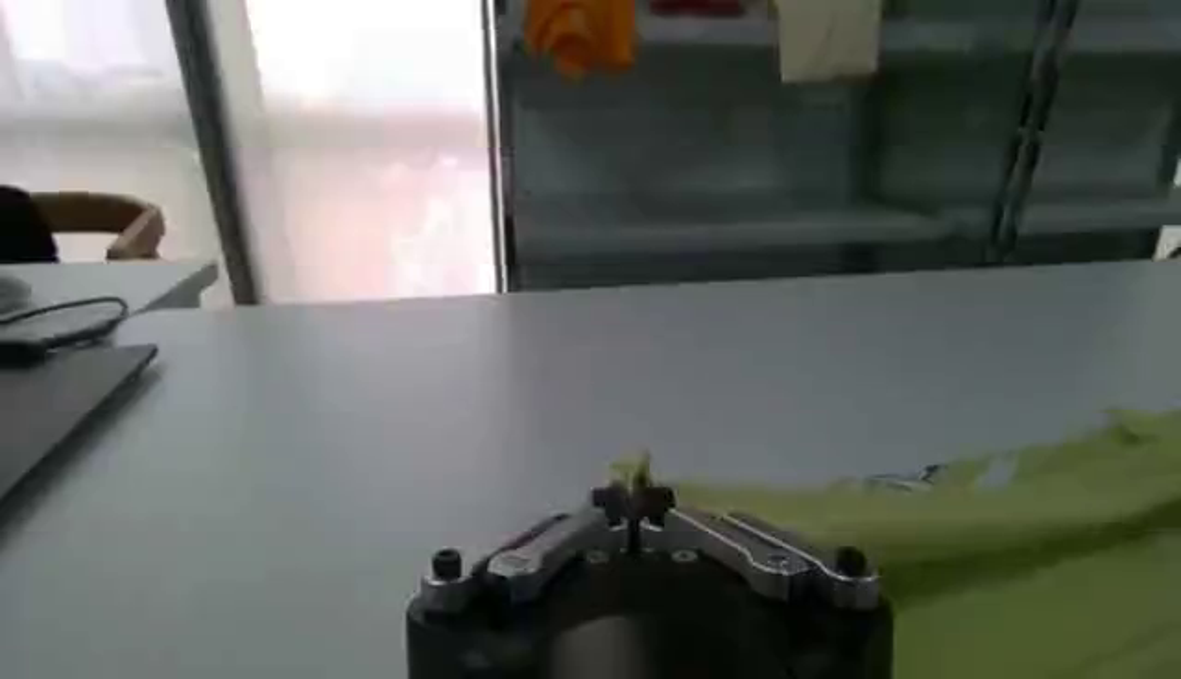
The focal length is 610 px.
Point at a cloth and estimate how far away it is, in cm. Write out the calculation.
Pixel: (580, 32)
Edges: (524, 39), (633, 39)
Apparent size = 633 - 524 = 109 px
Physical size: about 18.1 cm
Distance from the camera = focal length * physical size / apparent size = 610 * 18.1 / 109 = 101.3 cm
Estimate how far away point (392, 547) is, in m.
0.261
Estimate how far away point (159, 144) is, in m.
1.508
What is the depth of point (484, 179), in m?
1.619
